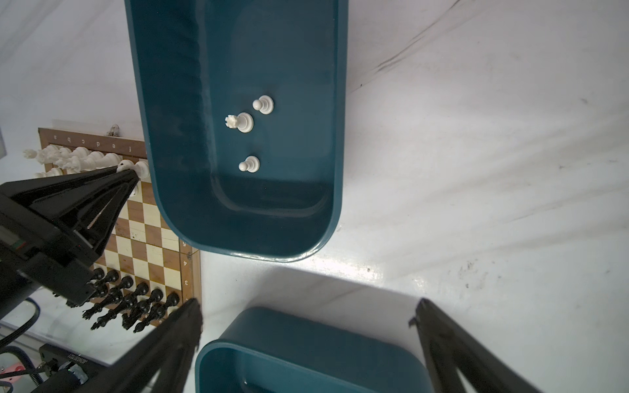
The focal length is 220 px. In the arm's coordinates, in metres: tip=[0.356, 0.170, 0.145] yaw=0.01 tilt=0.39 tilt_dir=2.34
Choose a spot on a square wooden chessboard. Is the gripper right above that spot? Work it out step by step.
Square wooden chessboard: pixel (147, 252)
Where the gripper would land: (329, 243)
Offset right in the image ≈ -0.242 m
Offset up in the image ≈ -0.067 m
Image right, in the arm's axes = (cos(yaw), sin(yaw)) = (cos(0.01), sin(0.01)) = (1.000, 0.010)
Image up, in the arm's axes = (-sin(yaw), cos(yaw)) = (-0.010, 1.000)
Move = offset right · image right + offset up · image up = -0.242 · (1.000, 0.010) + (-0.067) · (-0.010, 1.000) = (-0.241, -0.069) m
Target = tip + move = (0.356, 0.170) + (-0.241, -0.069) = (0.115, 0.101) m
Length of the move = √((-0.241)² + (-0.069)²) = 0.251 m
Lined up (within 0.02 m)? 0.251 ≥ 0.02, so no
